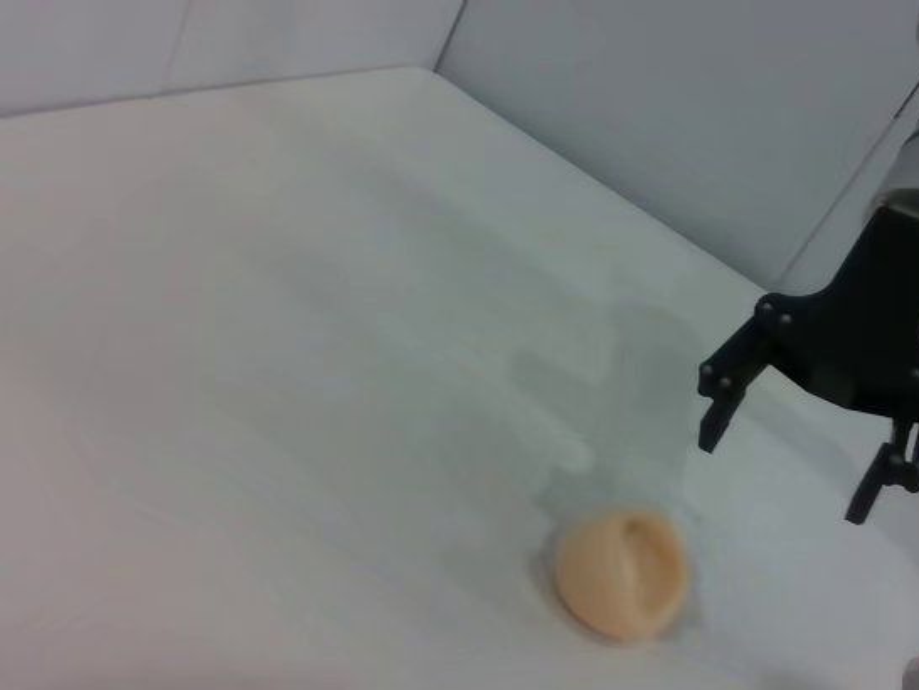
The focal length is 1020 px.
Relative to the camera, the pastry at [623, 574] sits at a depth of 45.1 cm.
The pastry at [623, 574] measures 6.3 cm across.
